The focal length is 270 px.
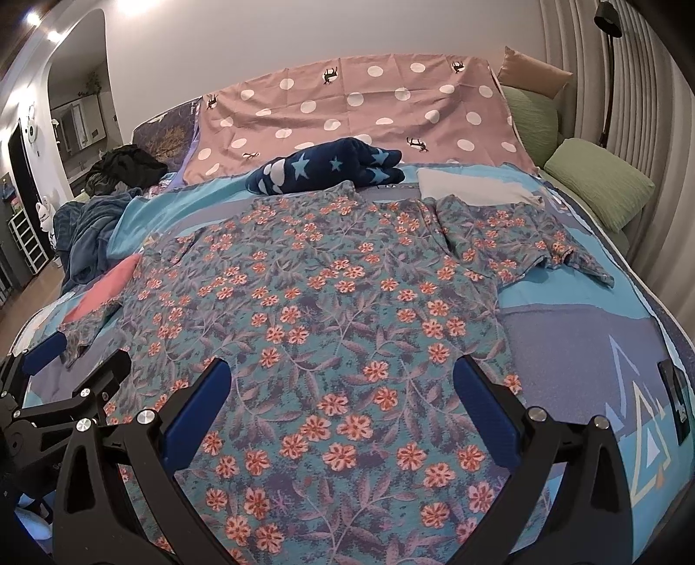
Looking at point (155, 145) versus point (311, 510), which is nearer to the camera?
point (311, 510)

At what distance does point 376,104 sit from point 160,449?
1196 mm

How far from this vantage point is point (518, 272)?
0.26m

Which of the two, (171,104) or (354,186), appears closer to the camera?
(354,186)

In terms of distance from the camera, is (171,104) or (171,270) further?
(171,104)

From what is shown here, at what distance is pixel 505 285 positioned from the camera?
9.84 inches

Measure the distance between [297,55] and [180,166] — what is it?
77.0 centimetres

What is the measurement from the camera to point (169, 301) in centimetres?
27.5

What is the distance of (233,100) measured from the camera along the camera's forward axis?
38.12 inches

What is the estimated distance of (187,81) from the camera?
3.128 feet

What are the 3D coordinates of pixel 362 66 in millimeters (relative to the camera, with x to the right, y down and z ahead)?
(76, -974, 911)

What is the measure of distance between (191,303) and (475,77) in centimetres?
136.7

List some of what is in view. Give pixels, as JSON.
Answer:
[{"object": "green pillow", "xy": [600, 183]}]

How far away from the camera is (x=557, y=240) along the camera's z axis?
298 mm

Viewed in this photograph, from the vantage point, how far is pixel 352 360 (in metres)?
0.20

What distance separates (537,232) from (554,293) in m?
0.12

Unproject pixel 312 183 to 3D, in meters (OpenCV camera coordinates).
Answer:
(-0.065, -0.195, 0.494)

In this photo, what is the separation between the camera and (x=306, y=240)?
13.51 inches
